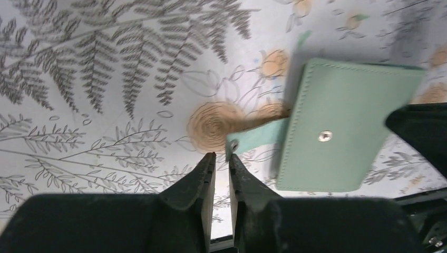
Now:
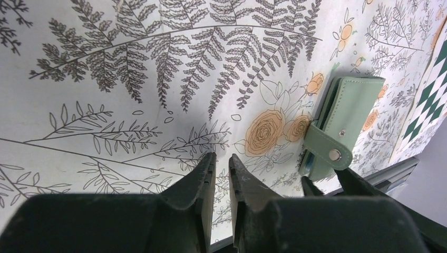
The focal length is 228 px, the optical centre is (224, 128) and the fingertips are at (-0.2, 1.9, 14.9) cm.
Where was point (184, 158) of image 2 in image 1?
[120, 156]
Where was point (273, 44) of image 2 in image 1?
[178, 31]
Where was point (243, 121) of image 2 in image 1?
[176, 117]
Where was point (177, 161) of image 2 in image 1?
[114, 158]
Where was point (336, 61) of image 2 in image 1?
[303, 31]
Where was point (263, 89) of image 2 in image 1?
[188, 82]
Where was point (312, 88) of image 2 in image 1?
[273, 70]
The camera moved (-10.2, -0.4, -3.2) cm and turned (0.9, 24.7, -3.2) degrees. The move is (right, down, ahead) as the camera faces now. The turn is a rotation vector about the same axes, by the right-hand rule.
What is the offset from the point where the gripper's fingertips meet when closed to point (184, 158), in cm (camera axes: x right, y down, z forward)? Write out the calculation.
Match in image 1: (120, 156)
Lens distortion: small
Without the rotation = (120, 156) rotated by (-0.9, -24.7, 3.2) degrees = (-43, 160)
Parallax in x = -43 - 184 = -227 px
Pixels from centre = -43 - 224 = -267 px
Depth = (focal length * move right - pixels from centre * move ahead) / parallax = (228 * (-10.2) - (-267) * (-3.2)) / (-227) = (-2325.6 - 854.4) / (-227) = -3180 / (-227) = 14.0 cm
Right of the camera = (x - centre x) * depth / focal length = (184 - 224) * 14.0 / 228 = -2.5 cm
Down from the camera = (y - centre y) * depth / focal length = (158 - 128) * 14.0 / 228 = 1.8 cm
Offset = (right, down, depth) - fingertips = (-2.5, 1.8, 14.0) - (-0.2, 1.9, 14.9) = (-2.3, -0.1, -0.9) cm
Is that point where the fingertips would close? maybe
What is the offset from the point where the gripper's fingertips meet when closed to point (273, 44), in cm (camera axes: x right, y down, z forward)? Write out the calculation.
Match in image 1: (178, 31)
Lens distortion: small
Without the rotation = (178, 31) rotated by (-0.9, -24.7, 3.2) degrees = (66, 10)
Parallax in x = 66 - 273 = -207 px
Pixels from centre = 66 - 224 = -158 px
Depth = (focal length * move right - pixels from centre * move ahead) / parallax = (228 * (-10.2) - (-158) * (-3.2)) / (-207) = (-2325.6 - 505.6) / (-207) = -2831.2 / (-207) = 13.7 cm
Right of the camera = (x - centre x) * depth / focal length = (273 - 224) * 13.7 / 228 = 2.9 cm
Down from the camera = (y - centre y) * depth / focal length = (44 - 128) * 13.7 / 228 = -5.0 cm
Offset = (right, down, depth) - fingertips = (2.9, -5.0, 13.7) - (-0.2, 1.9, 14.9) = (3.1, -6.9, -1.2) cm
Is that point where the fingertips would close? no
